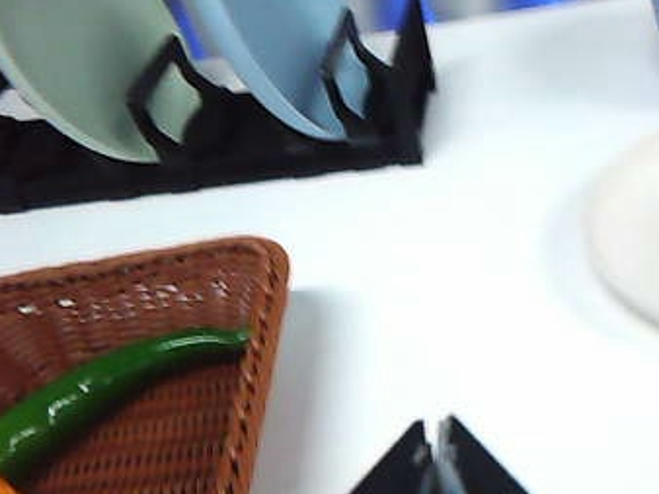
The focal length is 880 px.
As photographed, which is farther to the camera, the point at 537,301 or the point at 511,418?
the point at 537,301

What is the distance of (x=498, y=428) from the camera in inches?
16.39

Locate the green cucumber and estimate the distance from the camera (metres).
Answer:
[78,399], 0.453 metres

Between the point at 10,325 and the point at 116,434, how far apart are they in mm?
93

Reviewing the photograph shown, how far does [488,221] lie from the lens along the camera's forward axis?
54.6 centimetres

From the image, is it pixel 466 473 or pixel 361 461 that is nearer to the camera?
pixel 466 473

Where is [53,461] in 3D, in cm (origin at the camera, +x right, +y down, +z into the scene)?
(-13.5, 10.7, 45.5)

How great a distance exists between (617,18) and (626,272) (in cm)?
33.9

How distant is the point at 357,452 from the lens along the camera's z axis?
429 millimetres

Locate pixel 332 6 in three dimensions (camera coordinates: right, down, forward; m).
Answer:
(0.003, -0.185, 0.688)

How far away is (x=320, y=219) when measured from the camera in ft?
1.952

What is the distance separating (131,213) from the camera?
65.8 cm

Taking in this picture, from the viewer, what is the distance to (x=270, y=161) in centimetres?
63.7

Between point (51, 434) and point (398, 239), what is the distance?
23.0 cm

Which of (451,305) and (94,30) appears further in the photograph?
(94,30)

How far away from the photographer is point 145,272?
486 millimetres

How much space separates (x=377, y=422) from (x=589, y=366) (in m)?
0.111

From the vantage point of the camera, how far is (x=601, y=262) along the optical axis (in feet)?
1.504
